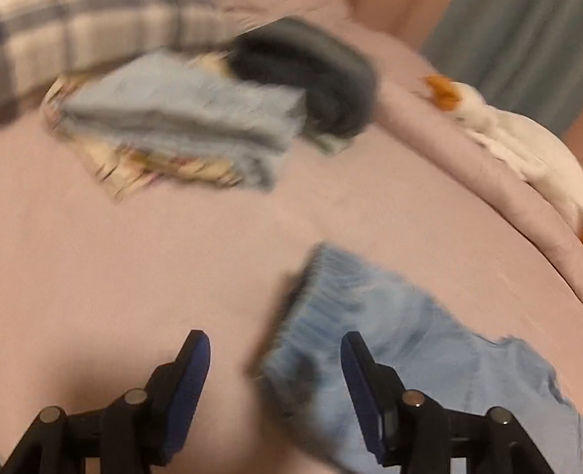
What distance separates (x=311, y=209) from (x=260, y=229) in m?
0.07

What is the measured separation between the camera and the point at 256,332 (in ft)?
0.62

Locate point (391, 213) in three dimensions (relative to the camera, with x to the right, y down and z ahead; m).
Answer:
(0.120, -0.029, 0.353)

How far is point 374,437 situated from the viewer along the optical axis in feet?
0.22

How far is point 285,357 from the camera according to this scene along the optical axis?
0.15 m

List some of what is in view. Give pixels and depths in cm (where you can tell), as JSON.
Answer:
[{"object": "white goose plush", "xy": [525, 149], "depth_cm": 61.4}, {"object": "pants", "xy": [405, 369]}, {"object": "plaid pillow", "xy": [4, 48]}, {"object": "dark folded garment", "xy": [310, 73], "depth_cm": 34.5}]

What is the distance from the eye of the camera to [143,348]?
15.4 cm

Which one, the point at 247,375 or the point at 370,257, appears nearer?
the point at 247,375

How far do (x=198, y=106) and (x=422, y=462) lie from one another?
0.914 feet

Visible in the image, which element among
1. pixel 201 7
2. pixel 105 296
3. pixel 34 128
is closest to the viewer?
pixel 105 296

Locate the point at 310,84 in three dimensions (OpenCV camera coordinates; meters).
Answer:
(0.024, -0.189, 0.345)

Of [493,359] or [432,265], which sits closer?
[493,359]

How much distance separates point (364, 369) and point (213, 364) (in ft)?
0.35

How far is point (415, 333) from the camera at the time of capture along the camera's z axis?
18.0cm

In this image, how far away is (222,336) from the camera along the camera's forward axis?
17.9cm

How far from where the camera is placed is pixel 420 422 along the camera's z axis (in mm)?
62

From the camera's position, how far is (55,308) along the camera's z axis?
0.472ft

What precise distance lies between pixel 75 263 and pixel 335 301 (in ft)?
0.56
